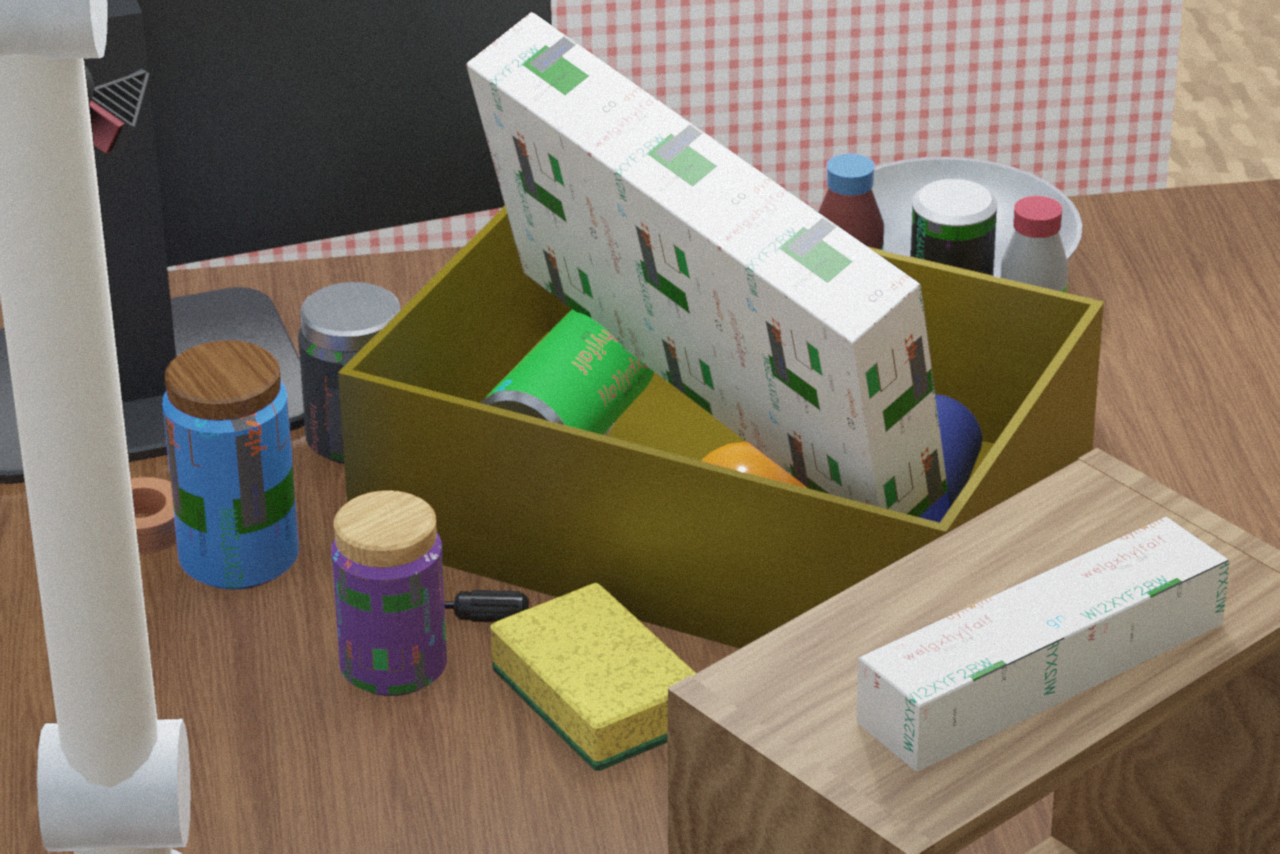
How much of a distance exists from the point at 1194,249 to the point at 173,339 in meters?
0.697

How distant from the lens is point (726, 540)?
1.980 metres

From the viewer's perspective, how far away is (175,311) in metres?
2.309

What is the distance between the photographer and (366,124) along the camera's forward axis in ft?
7.215

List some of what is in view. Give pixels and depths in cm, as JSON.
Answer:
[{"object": "box", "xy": [712, 273], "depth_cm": 192.0}]

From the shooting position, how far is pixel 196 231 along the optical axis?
220.0cm

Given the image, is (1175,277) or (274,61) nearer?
(274,61)

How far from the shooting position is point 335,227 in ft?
7.323

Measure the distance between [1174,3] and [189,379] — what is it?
102.0 centimetres

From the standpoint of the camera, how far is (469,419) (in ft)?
6.620

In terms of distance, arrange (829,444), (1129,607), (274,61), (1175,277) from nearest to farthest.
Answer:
(1129,607)
(829,444)
(274,61)
(1175,277)

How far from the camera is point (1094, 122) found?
2.764 m

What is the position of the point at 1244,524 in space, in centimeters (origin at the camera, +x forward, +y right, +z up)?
(211.5, 36.5, -5.9)

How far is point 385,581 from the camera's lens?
193.2 cm

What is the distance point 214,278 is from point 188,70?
0.253m

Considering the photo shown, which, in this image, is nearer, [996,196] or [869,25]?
[996,196]

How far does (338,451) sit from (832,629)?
2.047 feet

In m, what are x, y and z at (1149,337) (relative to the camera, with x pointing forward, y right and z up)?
(2.290, 0.333, 0.059)
